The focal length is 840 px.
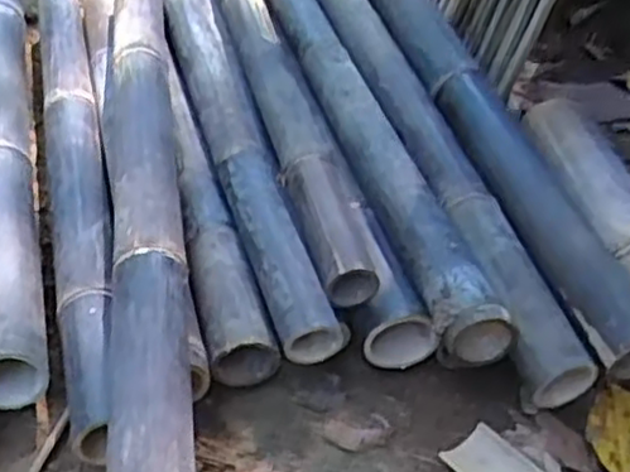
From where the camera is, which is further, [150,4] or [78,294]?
[150,4]

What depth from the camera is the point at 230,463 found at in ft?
2.531

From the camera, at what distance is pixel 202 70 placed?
3.619ft

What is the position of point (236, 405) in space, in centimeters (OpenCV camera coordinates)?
(-7.8, 16.9, 82.3)

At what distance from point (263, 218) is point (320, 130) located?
155 mm

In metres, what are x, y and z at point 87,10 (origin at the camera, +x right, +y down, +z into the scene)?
(-0.353, -0.349, 1.307)

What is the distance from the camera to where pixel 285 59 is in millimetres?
1102

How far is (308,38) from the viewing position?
3.636ft

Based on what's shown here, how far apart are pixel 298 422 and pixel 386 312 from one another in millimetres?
139

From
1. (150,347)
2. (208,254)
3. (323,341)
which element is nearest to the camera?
(150,347)

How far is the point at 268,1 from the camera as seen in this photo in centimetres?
121.2

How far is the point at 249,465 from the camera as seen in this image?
0.771 meters

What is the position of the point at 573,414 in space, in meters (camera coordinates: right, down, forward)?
(0.252, 0.176, 0.837)

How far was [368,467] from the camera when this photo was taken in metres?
0.791

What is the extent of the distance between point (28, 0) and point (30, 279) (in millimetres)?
740

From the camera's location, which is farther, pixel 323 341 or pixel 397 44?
pixel 397 44

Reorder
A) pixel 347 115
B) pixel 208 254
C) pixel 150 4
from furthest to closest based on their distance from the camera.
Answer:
pixel 150 4 → pixel 347 115 → pixel 208 254

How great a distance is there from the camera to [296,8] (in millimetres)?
1180

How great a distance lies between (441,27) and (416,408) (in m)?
0.532

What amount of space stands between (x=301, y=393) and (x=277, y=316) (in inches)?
3.99

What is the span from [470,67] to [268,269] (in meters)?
0.400

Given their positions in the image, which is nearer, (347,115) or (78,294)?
(78,294)

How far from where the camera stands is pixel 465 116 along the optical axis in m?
0.995
